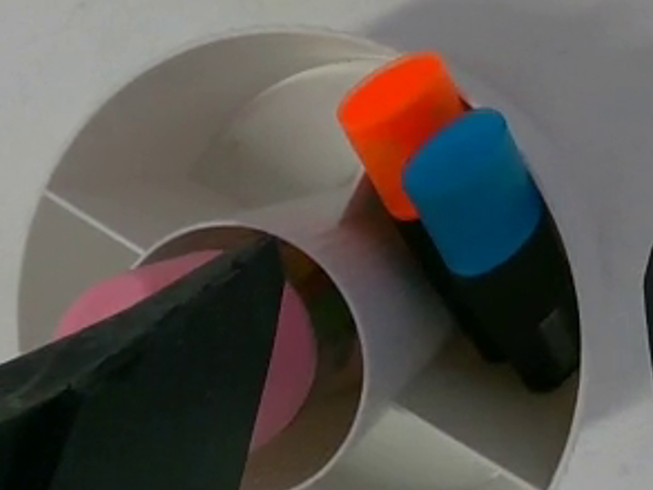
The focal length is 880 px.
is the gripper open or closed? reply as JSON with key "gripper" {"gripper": "open"}
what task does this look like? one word Organizing
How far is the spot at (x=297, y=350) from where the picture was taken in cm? 17.8 cm
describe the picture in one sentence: Two black-bodied markers, one with an orange cap and one with a blue cap, lean in a section of a round white divided holder, with a dark gripper jaw and a smooth pink object at lower left.
